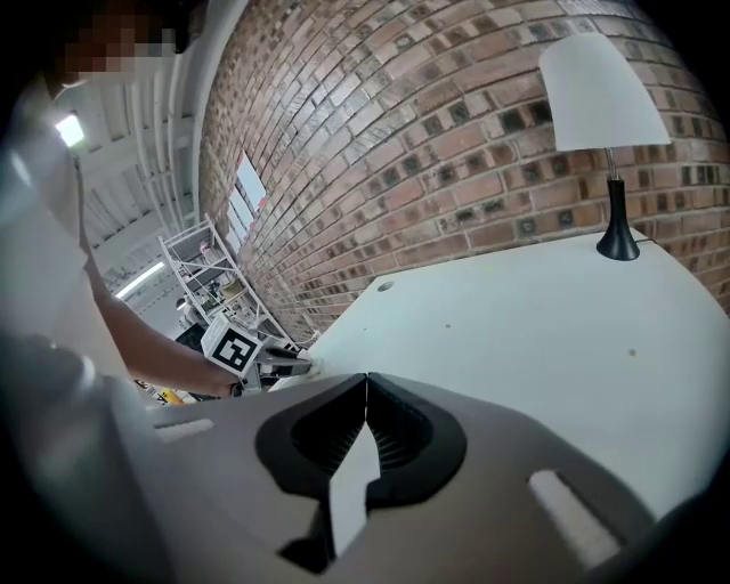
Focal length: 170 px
1. How far are point (330, 267) and point (404, 372) from each other?
(A) 10.4 cm
(B) 35.6 cm
(C) 65.9 cm
(D) 19.3 cm
C
2. Could you check which is nearer to the camera, point (311, 301) or point (291, 213)?
(A) point (291, 213)
(B) point (311, 301)
A
3. How far away from the viewer does point (404, 372) sit?
(A) 40.5 cm
(B) 23.8 cm
(C) 14.0 cm
B
4. Checking: how far is point (283, 194) from my camera right now?
(A) 135.1 cm
(B) 69.5 cm
(C) 262.8 cm
B
5. I need to know which of point (330, 267) and point (345, 322) is farther from the camera.
(A) point (345, 322)
(B) point (330, 267)
B
6. How far away from the viewer does point (230, 386) sit?
(A) 46.3 cm
(B) 22.2 cm
B
